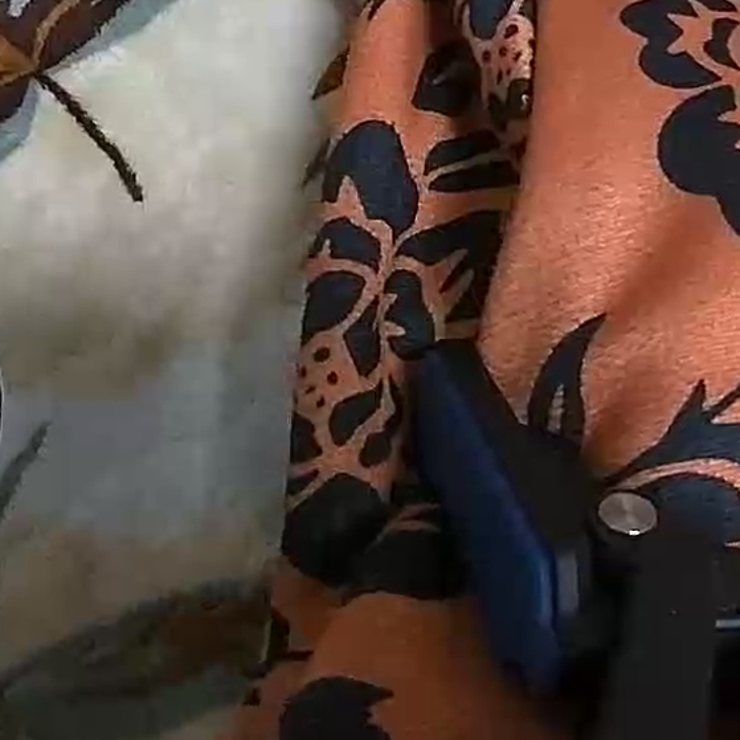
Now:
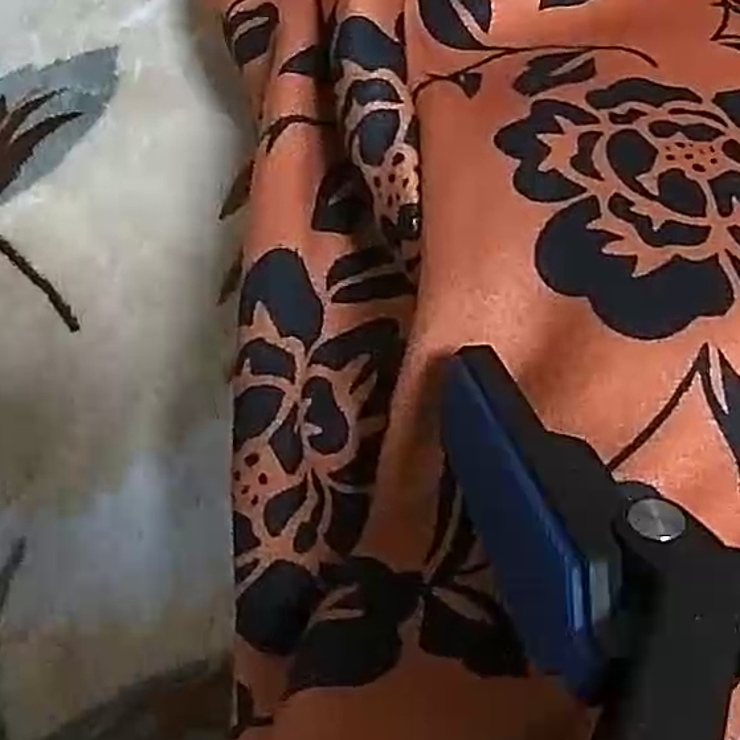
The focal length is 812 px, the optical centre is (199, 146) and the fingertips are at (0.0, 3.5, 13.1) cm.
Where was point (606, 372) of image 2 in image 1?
[730, 289]
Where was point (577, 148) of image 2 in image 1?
[712, 34]
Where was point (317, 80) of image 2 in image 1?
out of view
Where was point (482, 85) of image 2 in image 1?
out of view
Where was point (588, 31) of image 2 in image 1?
out of view
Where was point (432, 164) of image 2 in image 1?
[548, 43]
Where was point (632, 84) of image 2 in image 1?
out of view
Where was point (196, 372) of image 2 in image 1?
[267, 259]
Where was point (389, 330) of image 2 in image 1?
[488, 223]
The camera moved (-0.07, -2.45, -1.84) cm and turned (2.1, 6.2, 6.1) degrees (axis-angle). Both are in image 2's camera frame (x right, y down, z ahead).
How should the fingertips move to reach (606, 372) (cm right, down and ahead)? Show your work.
Match in image 1: (730, 289)
Lens distortion: too large to triangulate
Estimated depth ≈ 10.8 cm
Right of the camera ≈ 6.1 cm
Down from the camera ≈ 3.4 cm
Offset = (right, down, depth) − fingertips = (6.1, 3.4, 10.8) − (0.0, 3.5, 13.1) = (6.1, -0.1, -2.3) cm
Between the fingers? no
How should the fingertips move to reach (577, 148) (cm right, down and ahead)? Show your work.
Match in image 1: (712, 34)
Lens distortion: too large to triangulate
Estimated depth ≈ 13.7 cm
Right of the camera ≈ 6.9 cm
Down from the camera ≈ 0.0 cm
Offset = (right, down, depth) − fingertips = (6.9, 0.0, 13.7) − (0.0, 3.5, 13.1) = (6.9, -3.5, 0.6) cm
Between the fingers? no
